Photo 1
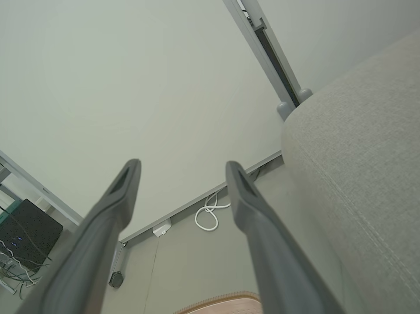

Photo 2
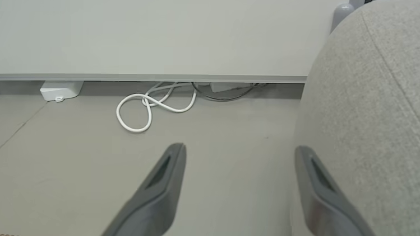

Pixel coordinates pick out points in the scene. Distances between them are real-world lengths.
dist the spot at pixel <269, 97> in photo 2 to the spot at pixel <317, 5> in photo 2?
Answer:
25.4 centimeters
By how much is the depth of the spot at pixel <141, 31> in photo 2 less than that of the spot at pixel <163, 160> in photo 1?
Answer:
18.2 centimeters
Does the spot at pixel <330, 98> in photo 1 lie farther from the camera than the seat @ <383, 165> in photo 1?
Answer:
Yes
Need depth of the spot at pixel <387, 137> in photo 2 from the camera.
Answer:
13.1 centimeters
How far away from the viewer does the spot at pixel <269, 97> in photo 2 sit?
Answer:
71.5 centimeters
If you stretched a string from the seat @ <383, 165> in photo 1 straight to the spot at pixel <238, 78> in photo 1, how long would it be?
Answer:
52.9 centimeters
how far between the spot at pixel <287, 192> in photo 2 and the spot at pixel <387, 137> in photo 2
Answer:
38.1 centimeters
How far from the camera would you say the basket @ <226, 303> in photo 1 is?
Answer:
45.8 centimeters
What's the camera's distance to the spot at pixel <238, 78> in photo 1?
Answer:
69.5 centimeters
